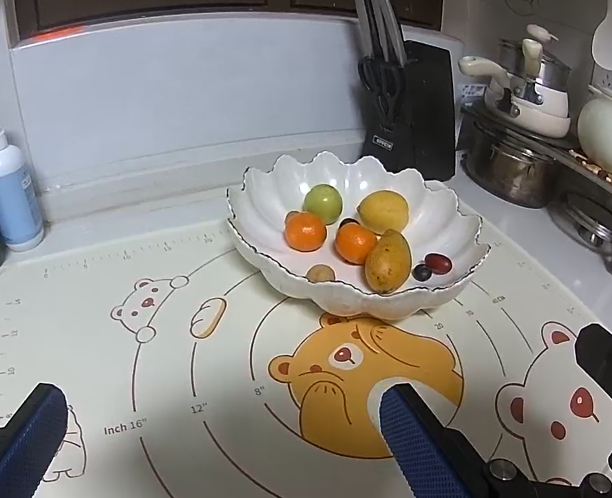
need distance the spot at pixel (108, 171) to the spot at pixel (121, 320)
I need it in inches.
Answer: approx 10 in
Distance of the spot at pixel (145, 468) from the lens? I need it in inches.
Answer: 9 in, roughly.
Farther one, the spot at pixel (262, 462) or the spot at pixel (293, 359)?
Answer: It's the spot at pixel (293, 359).
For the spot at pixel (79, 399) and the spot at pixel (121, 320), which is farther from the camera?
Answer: My answer is the spot at pixel (121, 320).
